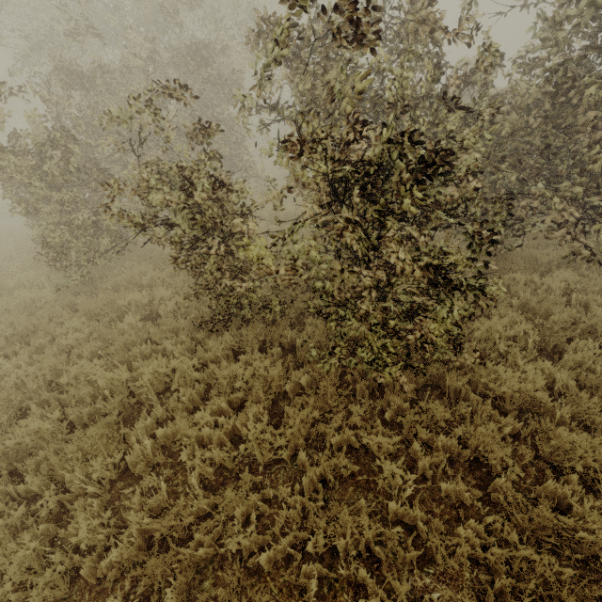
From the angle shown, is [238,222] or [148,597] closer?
[238,222]

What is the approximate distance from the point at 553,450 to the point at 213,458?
4163mm

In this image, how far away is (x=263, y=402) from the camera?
481cm

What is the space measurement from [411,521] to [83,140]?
10293mm

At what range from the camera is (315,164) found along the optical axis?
2.76 metres

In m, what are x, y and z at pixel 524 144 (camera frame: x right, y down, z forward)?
(4.06, -2.85, 5.48)

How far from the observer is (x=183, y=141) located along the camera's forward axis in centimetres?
984

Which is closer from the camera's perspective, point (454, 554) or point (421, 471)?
point (454, 554)

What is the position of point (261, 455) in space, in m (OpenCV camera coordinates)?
(-0.53, 2.03, 3.96)

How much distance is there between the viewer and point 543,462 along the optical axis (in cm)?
375

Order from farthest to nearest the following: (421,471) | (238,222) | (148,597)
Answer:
(421,471)
(148,597)
(238,222)

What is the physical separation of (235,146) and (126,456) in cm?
1152

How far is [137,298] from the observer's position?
6.75 m

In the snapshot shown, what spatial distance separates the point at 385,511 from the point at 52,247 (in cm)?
908

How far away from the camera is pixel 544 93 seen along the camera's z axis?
461cm

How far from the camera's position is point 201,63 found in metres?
8.88

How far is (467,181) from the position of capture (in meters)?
3.00

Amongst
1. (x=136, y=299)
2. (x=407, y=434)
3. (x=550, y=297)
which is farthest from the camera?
(x=136, y=299)

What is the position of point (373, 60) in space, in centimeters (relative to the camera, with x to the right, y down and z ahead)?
(65, -214, 268)

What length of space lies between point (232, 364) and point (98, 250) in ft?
17.5

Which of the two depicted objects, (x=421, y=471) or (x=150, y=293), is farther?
(x=150, y=293)

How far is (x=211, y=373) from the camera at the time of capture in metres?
5.20

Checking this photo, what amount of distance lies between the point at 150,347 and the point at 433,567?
532cm
